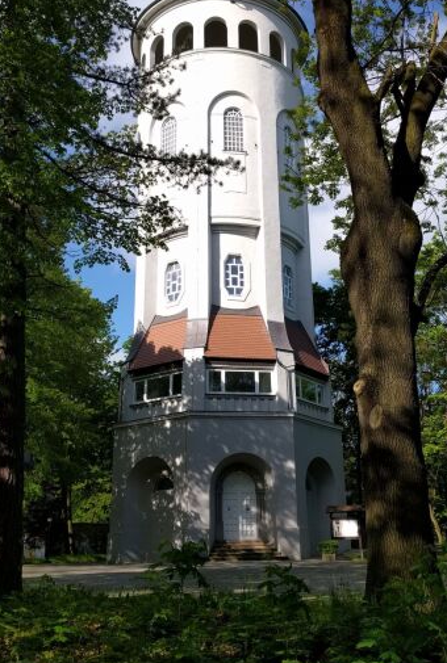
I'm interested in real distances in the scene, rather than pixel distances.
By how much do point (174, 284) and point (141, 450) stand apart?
290 inches

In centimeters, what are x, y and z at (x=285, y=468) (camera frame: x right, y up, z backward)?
(245, -534, -2517)

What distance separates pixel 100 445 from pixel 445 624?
1388 inches

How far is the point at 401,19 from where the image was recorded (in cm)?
894

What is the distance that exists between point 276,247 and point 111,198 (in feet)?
57.7

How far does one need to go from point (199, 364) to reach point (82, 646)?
20.2 m

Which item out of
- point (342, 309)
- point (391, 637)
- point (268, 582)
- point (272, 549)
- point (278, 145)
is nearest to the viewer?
point (391, 637)

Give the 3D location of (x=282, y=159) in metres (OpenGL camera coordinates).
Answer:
(2.70, 7.90, -29.85)

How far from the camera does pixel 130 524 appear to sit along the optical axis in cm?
2656

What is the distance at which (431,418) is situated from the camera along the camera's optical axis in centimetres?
3056

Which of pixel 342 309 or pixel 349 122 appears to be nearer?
pixel 349 122

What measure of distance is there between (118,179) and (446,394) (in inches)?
770

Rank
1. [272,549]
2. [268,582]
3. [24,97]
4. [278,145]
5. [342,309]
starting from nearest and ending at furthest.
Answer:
[268,582] < [24,97] < [272,549] < [278,145] < [342,309]

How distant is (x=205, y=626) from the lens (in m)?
5.59

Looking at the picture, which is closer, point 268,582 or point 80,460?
point 268,582

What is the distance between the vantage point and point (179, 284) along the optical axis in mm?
28391

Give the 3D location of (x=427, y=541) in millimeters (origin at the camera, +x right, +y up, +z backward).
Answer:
(1851, -1904, -5786)

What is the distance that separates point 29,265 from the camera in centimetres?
971

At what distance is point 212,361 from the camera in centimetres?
2599

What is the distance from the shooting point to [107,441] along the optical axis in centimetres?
3866

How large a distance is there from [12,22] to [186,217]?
19.8 m

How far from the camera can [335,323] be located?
3825cm

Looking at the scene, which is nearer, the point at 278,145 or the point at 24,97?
the point at 24,97
